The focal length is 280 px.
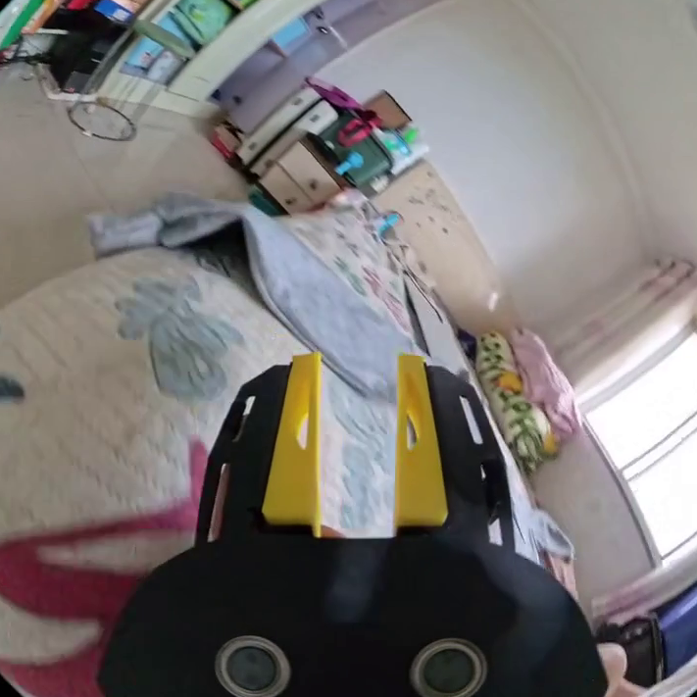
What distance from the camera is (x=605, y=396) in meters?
2.084

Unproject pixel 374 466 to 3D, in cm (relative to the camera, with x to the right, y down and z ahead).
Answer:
(3.9, 17.8, 39.5)

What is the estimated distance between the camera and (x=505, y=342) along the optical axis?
2.434m

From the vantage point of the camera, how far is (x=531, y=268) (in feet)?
8.354

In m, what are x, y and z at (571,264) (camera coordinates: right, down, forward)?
(2.520, -0.975, 2.423)

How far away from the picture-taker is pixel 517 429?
175.3cm

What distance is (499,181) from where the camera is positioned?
2203 mm

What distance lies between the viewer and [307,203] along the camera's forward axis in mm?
1966

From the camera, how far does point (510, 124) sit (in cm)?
188.6

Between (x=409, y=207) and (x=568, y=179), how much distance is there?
1836mm

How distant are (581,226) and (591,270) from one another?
1.801ft

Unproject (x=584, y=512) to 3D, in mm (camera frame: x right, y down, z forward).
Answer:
(1798, 1259, 1386)

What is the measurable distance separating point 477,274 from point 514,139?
4.937 feet

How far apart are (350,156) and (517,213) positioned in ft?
5.790

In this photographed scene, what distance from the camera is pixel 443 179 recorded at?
7.474 ft

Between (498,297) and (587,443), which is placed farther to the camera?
(498,297)

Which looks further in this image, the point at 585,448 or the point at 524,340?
the point at 524,340

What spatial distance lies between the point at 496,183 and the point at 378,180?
1.201 metres

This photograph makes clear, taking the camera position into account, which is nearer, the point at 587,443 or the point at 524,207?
the point at 587,443

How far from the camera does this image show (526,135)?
190.5cm

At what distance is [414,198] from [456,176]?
49.1 cm
